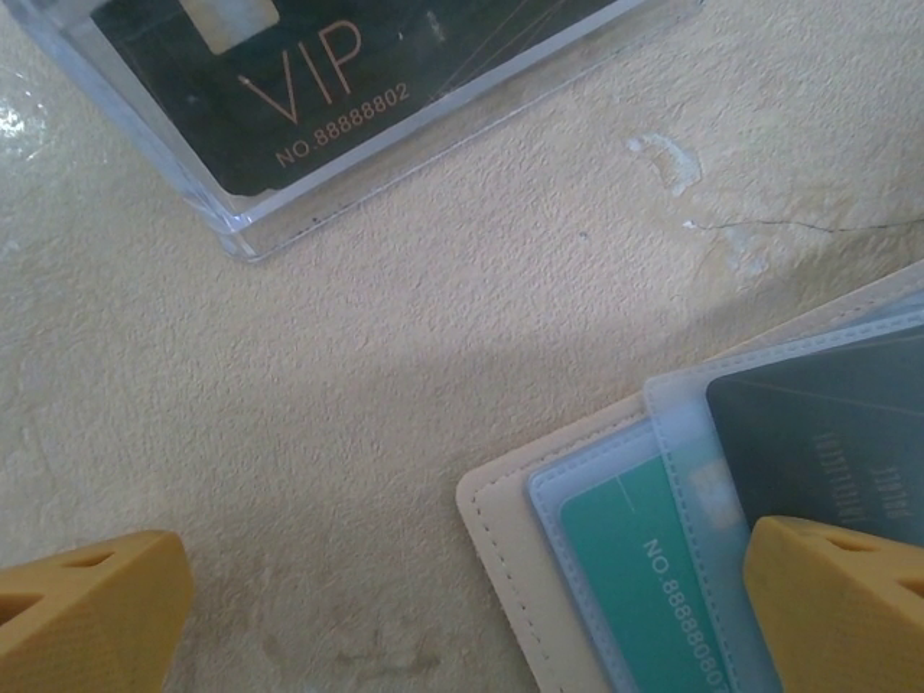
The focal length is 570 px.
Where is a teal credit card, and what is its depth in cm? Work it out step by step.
Position in the image: (604, 506)
Edge pixels: (571, 595), (689, 556)
Apparent size = √((689 - 571)² + (595 - 556)²) = 124 px
Physical size ≈ 2.2 cm
Distance = focal length × physical size / apparent size = 570 × 2.2 / 124 = 10.1 cm
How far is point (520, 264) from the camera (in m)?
0.106
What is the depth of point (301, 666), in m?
0.100
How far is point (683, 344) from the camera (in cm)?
10.6
